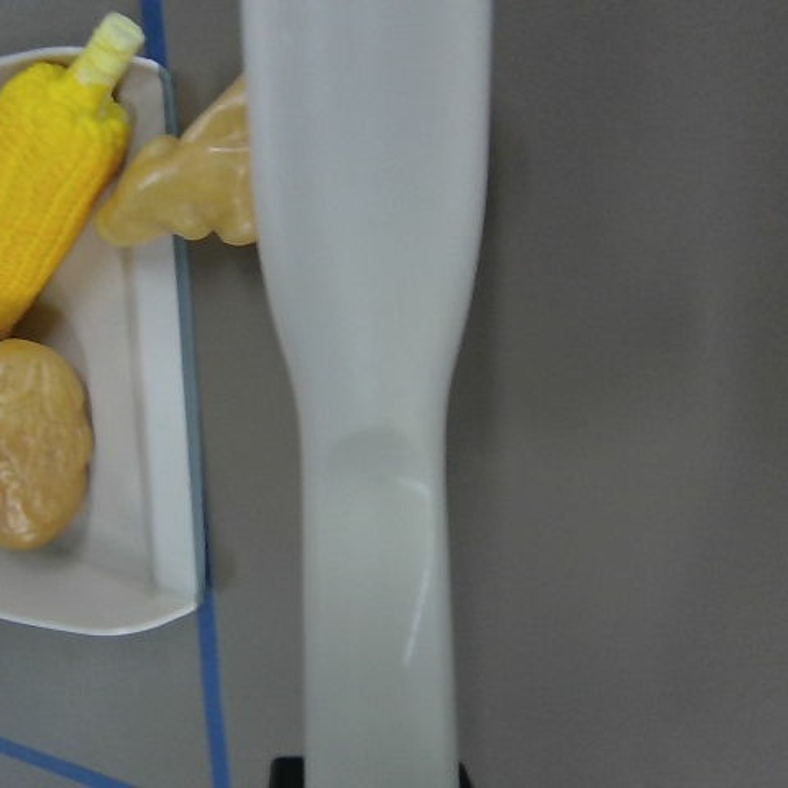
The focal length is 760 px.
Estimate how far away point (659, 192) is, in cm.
21.7
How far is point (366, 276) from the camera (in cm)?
12.7
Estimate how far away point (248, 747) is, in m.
0.335
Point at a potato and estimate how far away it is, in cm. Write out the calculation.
Pixel: (12, 426)
Edge pixels: (13, 339), (13, 549)
Apparent span = 549 - 339 = 210 px
Real span ≈ 9.2 cm
Depth = focal length × real span / apparent span = 760 × 9.2 / 210 = 33.3 cm
